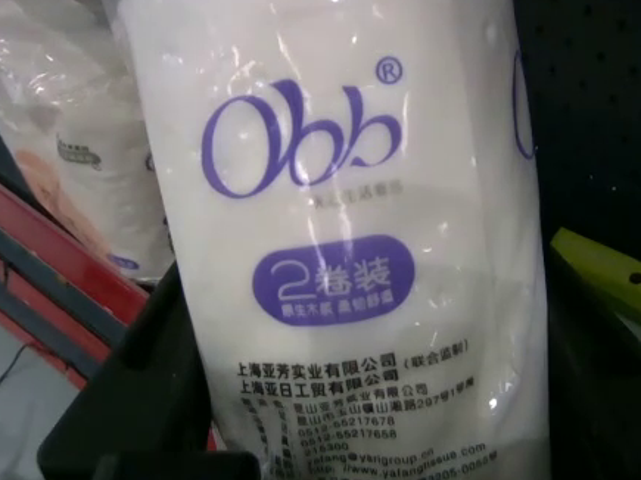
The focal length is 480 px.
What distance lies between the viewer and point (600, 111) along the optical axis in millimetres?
382

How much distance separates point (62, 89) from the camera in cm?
24.3

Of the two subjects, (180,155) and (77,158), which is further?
(77,158)

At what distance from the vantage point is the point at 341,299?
6.8 centimetres

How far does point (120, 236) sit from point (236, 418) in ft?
0.88

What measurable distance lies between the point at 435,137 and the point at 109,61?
0.742ft

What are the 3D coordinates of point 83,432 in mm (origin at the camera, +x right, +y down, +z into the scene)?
(-34, 27, 68)

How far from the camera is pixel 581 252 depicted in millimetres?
385

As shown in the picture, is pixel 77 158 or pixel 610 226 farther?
pixel 610 226

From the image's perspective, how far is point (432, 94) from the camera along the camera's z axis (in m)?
0.07

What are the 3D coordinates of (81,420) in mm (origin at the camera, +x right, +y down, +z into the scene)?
(-35, 26, 70)

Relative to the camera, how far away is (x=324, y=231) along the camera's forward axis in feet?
0.22

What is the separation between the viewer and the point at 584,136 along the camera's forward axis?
1.311 ft

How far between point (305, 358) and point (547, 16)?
390mm

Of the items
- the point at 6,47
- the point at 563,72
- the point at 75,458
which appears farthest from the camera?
the point at 563,72

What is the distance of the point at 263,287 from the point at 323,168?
1.9 centimetres

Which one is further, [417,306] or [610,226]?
[610,226]

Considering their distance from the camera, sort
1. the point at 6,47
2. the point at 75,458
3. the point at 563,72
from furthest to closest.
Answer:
the point at 563,72
the point at 6,47
the point at 75,458

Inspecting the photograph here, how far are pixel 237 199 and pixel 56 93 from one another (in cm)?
22.5

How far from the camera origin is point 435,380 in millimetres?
71

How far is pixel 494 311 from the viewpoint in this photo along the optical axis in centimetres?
7.4

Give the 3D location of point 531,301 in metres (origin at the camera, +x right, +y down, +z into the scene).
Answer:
(0.034, 0.010, 0.078)
